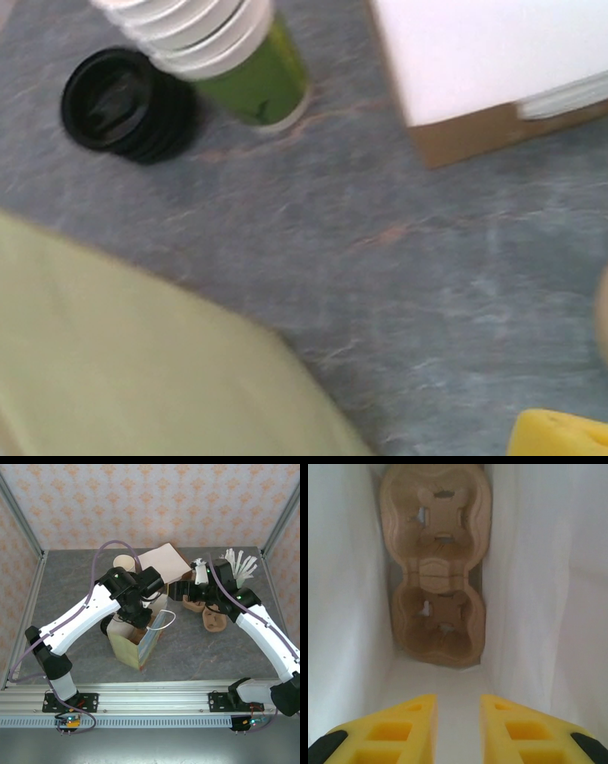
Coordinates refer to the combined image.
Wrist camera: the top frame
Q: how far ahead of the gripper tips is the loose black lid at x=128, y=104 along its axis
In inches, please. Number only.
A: 15.6
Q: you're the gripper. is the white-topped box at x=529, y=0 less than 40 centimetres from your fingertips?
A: Yep
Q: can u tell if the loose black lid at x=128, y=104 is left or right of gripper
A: left
